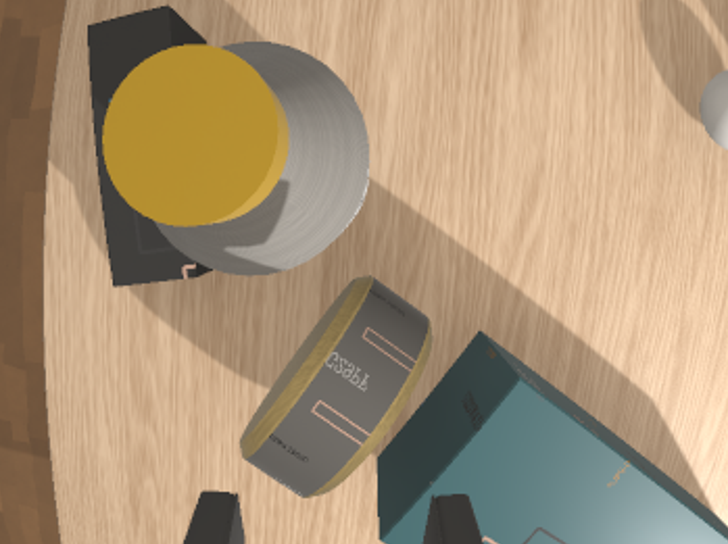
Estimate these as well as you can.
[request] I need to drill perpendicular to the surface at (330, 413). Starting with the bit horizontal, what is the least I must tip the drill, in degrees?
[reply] 84°.
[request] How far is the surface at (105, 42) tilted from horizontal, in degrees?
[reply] 0°.
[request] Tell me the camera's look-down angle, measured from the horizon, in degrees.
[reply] 83°.
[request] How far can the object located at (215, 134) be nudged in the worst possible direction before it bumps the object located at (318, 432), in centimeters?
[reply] 1.7 cm.
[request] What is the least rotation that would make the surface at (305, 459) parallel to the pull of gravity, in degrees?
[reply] 69°.
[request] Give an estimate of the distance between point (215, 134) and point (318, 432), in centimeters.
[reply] 11.5 cm.
